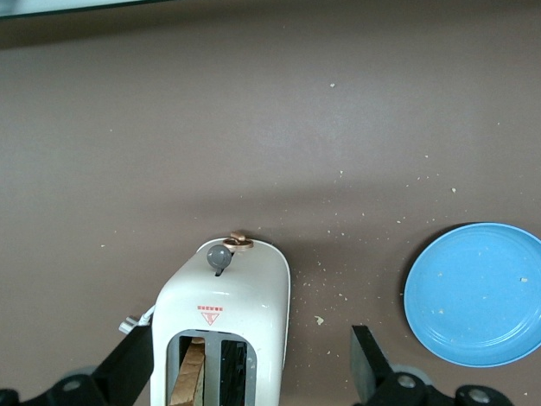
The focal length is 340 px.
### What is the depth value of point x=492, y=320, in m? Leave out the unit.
0.447

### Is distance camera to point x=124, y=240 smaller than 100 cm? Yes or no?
yes

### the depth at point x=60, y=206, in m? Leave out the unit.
0.486

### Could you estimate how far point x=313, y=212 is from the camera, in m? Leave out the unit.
0.455

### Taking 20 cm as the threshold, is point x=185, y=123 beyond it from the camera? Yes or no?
yes

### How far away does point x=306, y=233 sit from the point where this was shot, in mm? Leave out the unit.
460

